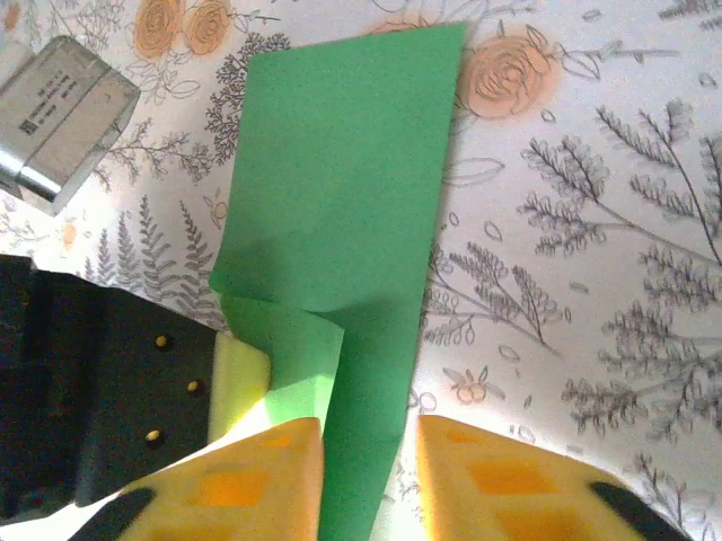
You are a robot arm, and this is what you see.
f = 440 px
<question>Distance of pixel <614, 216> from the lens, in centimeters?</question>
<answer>11.9 cm.</answer>
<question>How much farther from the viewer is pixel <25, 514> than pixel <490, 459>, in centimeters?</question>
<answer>4.2 cm.</answer>
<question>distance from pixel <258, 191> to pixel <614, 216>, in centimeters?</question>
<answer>13.1 cm.</answer>
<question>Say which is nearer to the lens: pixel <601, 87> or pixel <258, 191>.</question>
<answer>Pixel <601, 87>.</answer>
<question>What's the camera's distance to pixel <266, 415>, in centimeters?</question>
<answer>17.3 cm.</answer>
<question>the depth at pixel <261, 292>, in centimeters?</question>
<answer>17.9 cm.</answer>
